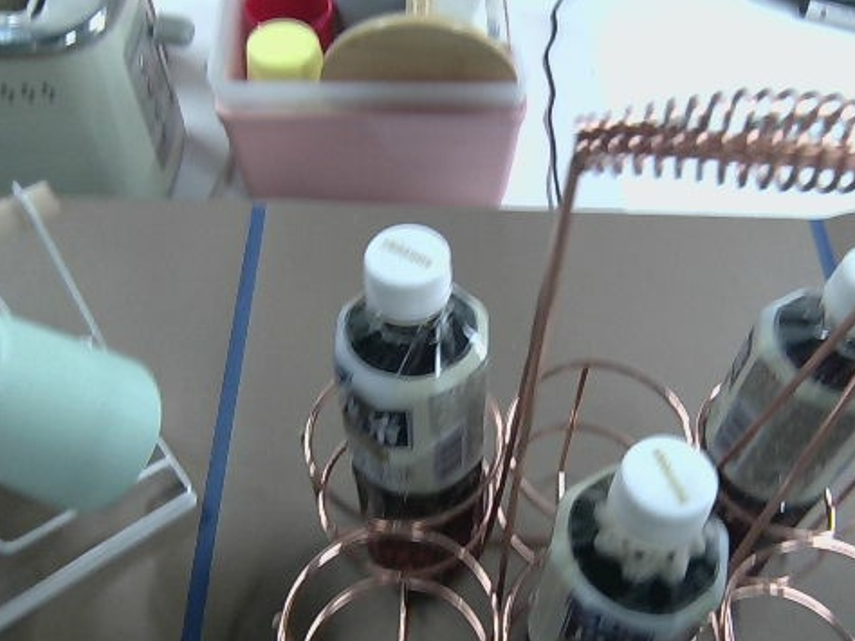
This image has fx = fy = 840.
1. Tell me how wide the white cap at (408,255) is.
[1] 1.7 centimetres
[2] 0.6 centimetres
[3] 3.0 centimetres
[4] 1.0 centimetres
3
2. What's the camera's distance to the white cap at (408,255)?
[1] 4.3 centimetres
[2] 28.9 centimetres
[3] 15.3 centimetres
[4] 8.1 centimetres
2
